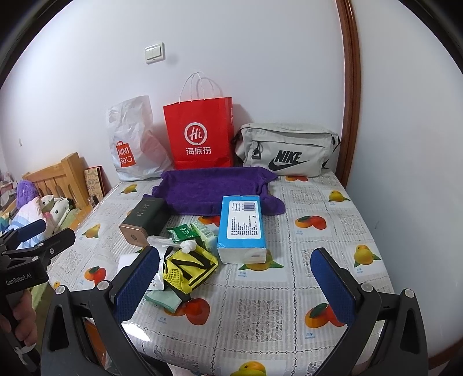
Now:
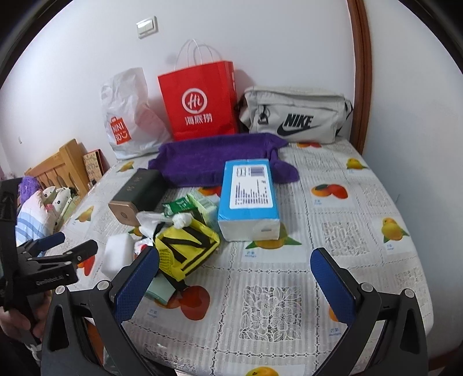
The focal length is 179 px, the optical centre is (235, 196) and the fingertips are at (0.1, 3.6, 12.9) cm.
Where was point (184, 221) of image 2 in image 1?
[190, 247]
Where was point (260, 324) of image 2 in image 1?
[250, 328]
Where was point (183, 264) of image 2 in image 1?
[189, 281]
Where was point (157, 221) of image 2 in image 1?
[166, 245]
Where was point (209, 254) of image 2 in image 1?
[210, 273]
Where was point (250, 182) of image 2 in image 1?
[243, 216]
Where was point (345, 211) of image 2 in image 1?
[322, 240]
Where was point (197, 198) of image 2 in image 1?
[200, 227]
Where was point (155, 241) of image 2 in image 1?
[167, 262]
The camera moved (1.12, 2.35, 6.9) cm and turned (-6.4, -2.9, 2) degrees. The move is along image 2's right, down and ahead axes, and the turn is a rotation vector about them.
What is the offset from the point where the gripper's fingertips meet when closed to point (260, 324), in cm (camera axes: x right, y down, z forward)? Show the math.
Match in image 1: (250, 328)
Lens distortion: too large to triangulate
Depth ≈ 17.9 cm
Right of the camera ≈ 3.1 cm
Down from the camera ≈ 16.0 cm
Offset = (right, down, depth) − fingertips = (3.1, 16.0, 17.9) − (0.1, 3.6, 12.9) = (3.0, 12.4, 5.0) cm
Between the fingers? no
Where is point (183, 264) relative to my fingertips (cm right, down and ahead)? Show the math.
Match in image 1: (189, 281)
Lens distortion: significant, but it mostly cancels in the depth
Corrected for the turn = (189, 281) rotated by (6.4, 2.9, -2) degrees = (203, 258)
Shift in x = 203 − 183 = 20 px
Pixels from centre = 203 − 235 = -32 px
Depth = (focal length × move right − pixels from centre × move ahead) / shift = (179 × 1.12 − (-32) × 6.9) / 20 = (200.48 − (-220.8)) / 20 = 421.28 / 20 = 21.1 cm
Right of the camera ≈ -6.7 cm
Down from the camera ≈ 8.7 cm
Offset = (right, down, depth) − fingertips = (-6.7, 8.7, 21.1) − (0.1, 3.6, 12.9) = (-6.8, 5.1, 8.2) cm
Between the fingers? no
